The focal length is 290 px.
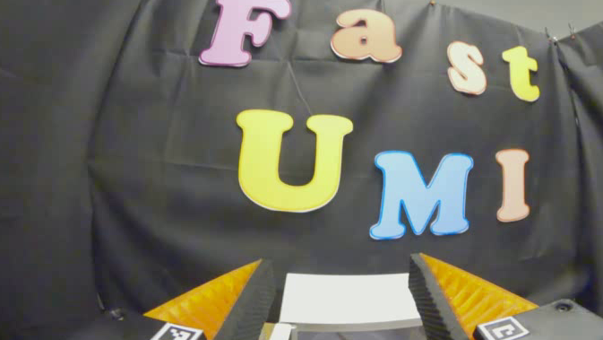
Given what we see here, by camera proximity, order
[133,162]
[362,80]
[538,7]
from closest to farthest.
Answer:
1. [133,162]
2. [362,80]
3. [538,7]

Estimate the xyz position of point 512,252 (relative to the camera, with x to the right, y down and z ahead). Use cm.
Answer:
(77.9, 39.7, 83.6)

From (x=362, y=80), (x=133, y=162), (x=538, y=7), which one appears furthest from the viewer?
(x=538, y=7)

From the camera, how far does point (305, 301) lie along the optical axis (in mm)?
564

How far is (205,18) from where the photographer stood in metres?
0.939

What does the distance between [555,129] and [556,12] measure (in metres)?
2.146

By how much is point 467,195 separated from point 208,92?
0.963 metres

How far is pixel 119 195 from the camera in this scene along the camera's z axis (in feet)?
2.546

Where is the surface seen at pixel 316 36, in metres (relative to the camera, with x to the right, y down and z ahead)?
(0.046, -0.560, 0.957)

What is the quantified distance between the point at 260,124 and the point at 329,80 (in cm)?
29.3

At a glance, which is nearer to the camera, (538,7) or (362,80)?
(362,80)

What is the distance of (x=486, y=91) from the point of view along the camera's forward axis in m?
0.938

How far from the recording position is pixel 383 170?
870mm

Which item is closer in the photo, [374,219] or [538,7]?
[374,219]

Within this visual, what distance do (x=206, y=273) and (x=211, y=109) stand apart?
57.4 cm

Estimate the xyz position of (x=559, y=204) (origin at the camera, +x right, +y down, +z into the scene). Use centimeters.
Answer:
(105.0, 21.6, 82.6)

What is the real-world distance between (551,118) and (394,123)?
2.683ft

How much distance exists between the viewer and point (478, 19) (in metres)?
1.012

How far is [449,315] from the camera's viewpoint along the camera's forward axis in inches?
3.46

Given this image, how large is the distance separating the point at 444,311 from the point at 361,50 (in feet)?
3.377

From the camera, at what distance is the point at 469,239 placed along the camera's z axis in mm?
851

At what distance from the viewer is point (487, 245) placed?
84.7cm

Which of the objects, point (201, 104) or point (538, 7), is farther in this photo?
point (538, 7)
